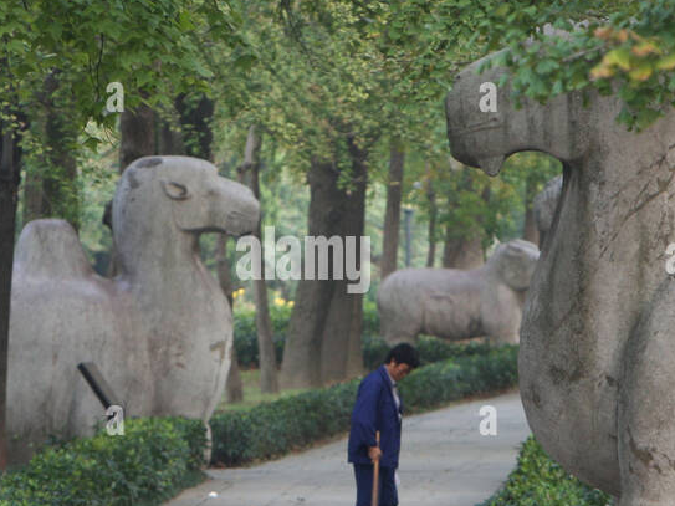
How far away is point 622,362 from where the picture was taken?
32.2ft

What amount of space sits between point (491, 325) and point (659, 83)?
38.0m

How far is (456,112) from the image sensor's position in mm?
9989

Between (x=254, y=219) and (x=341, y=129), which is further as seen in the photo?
(x=341, y=129)

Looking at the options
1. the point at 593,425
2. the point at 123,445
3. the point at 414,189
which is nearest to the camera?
the point at 593,425

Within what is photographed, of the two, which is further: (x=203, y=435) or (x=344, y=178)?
(x=344, y=178)

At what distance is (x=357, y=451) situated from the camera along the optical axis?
1571 centimetres

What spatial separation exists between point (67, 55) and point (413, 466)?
1495 cm

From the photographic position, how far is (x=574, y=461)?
10022 millimetres

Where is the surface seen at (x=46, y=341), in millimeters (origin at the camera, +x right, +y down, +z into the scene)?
(-3507, 1064, 21098)

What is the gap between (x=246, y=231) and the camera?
2008 centimetres

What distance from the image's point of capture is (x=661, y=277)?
9.95 metres

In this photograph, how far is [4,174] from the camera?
20.8 m

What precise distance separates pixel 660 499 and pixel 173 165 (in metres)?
11.5

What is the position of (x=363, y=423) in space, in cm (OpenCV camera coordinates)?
(23, 153, 1571)

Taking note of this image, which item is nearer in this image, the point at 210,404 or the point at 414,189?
the point at 210,404

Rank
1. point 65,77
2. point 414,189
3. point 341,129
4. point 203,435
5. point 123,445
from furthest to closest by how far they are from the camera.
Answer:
point 414,189
point 341,129
point 203,435
point 123,445
point 65,77

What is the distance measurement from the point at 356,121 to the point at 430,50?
64.8ft

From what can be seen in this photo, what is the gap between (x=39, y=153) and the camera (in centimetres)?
2235

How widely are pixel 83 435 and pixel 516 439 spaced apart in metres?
10.4

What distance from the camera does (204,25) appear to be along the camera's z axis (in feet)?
64.5

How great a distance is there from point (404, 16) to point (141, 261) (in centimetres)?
1036

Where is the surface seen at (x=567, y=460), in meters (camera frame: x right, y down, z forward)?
(1.32, 1.19, 10.08)
